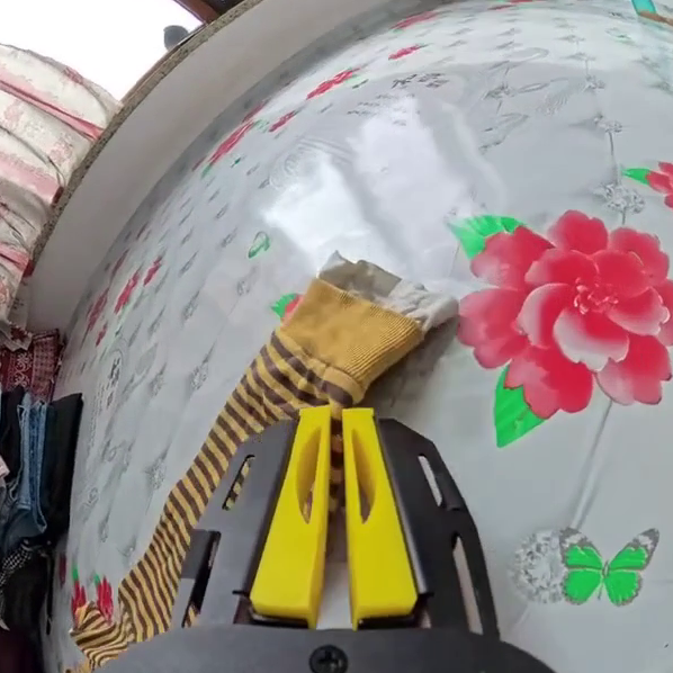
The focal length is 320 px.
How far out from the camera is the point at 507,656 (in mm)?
32

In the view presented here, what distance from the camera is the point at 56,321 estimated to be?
1820 millimetres

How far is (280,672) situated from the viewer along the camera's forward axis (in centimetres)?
3.1

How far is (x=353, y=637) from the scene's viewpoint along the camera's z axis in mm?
37

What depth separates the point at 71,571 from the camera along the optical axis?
48.2 centimetres

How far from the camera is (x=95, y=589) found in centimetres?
37.6
